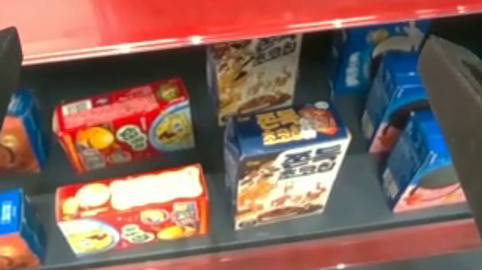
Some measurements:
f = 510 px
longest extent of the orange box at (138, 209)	15.4 centimeters
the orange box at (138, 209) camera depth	52.6 centimeters
